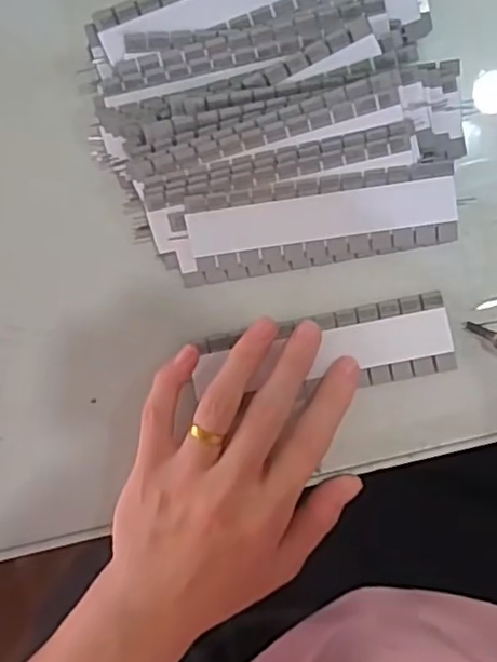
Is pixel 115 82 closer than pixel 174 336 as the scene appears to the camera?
Yes

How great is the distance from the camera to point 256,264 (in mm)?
329

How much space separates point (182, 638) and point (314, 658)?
0.105 m

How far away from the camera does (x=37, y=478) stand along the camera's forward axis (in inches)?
14.40

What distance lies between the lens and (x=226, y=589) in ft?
1.106

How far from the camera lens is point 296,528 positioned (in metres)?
0.346

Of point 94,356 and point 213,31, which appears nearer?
point 213,31

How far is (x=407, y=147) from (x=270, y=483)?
0.164m

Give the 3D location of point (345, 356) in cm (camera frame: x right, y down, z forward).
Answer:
(4.6, 1.1, 33.0)

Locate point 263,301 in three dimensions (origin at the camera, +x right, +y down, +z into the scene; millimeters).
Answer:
(7, -15, 342)

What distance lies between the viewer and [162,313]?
0.343m

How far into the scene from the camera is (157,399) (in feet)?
1.079

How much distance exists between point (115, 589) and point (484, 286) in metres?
0.224

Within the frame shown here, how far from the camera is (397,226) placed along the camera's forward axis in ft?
1.037

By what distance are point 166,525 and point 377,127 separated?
0.666 feet

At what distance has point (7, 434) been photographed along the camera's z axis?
0.362 metres

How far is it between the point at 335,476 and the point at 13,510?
163mm

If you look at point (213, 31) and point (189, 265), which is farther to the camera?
point (189, 265)

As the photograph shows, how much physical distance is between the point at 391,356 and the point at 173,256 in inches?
4.54

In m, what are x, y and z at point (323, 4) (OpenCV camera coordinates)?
(0.034, -0.146, 0.290)

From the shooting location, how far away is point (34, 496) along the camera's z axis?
14.44 inches
